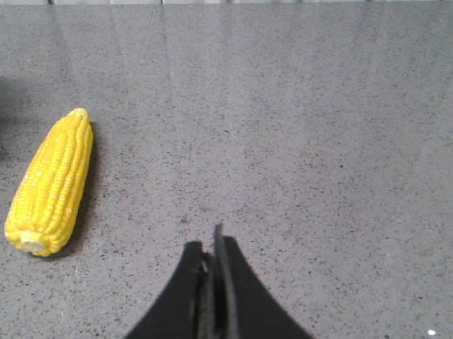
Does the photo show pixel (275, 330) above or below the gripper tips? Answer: below
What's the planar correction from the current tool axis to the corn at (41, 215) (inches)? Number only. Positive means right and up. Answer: -5.1, -3.3
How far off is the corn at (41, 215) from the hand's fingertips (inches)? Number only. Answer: 9.5
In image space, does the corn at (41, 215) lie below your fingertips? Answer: no
